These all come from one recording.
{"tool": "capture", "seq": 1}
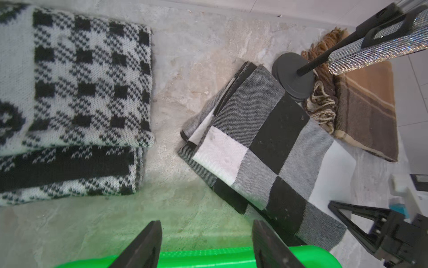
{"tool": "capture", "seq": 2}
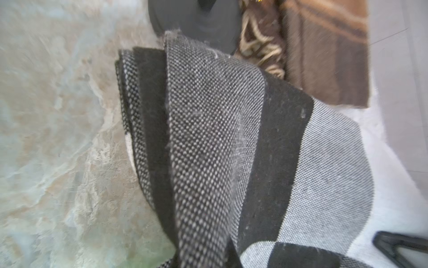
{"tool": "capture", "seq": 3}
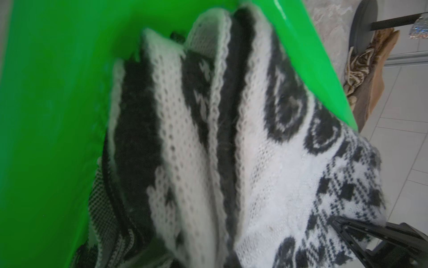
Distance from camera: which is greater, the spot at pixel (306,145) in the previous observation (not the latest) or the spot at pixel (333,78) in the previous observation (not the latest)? The spot at pixel (333,78) in the previous observation (not the latest).
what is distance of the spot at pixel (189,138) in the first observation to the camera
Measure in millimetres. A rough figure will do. 258 mm.
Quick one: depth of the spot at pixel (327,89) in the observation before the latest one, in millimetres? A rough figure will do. 235 mm.
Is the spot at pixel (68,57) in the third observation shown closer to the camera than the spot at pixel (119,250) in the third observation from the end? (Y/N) Y.
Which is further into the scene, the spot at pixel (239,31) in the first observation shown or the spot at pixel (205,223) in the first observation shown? The spot at pixel (239,31) in the first observation shown.
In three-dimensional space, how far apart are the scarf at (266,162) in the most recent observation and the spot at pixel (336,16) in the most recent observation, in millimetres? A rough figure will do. 381 mm.
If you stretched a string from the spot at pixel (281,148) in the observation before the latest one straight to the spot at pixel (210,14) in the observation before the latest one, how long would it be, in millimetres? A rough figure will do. 160 mm.
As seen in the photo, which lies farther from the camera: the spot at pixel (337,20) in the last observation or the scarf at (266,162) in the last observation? The spot at pixel (337,20) in the last observation.
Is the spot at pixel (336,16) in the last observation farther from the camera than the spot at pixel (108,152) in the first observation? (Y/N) Y.
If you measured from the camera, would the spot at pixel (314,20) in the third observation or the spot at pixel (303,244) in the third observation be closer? The spot at pixel (303,244) in the third observation.
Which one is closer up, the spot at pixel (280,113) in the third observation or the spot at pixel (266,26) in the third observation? The spot at pixel (266,26) in the third observation.
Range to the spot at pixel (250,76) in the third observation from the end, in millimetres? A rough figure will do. 289 mm.
